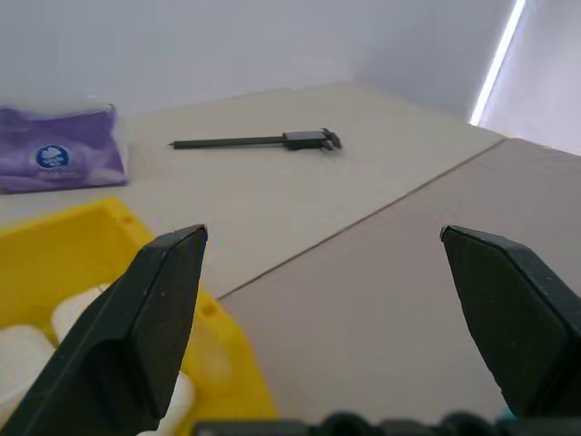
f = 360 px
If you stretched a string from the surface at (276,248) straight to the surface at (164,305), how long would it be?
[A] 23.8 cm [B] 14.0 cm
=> [A]
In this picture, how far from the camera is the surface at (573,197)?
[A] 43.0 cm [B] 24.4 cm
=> [A]
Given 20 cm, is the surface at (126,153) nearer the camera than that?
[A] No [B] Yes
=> [A]
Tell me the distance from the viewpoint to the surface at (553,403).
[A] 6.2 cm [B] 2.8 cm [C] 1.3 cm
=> [A]
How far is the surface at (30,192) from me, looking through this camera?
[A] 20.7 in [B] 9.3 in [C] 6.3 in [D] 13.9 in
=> [D]
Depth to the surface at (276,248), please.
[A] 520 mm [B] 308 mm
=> [B]
